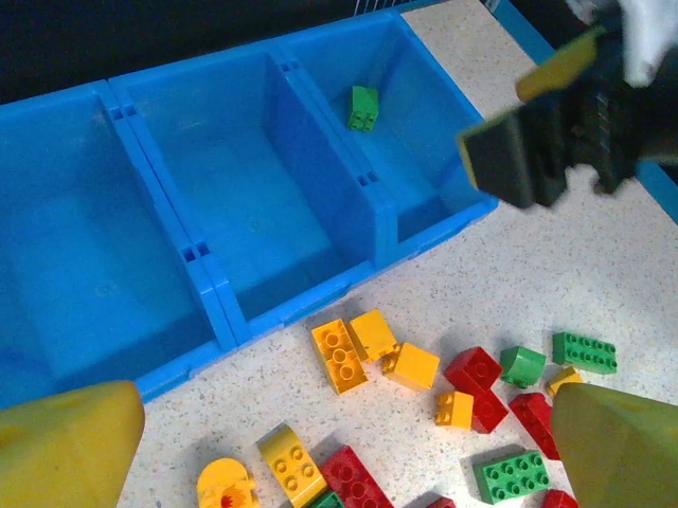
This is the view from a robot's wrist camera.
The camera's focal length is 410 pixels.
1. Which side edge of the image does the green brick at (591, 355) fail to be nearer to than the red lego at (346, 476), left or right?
left
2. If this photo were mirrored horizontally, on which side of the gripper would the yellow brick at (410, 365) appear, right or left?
left
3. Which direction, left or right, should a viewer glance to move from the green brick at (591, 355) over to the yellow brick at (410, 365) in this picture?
left
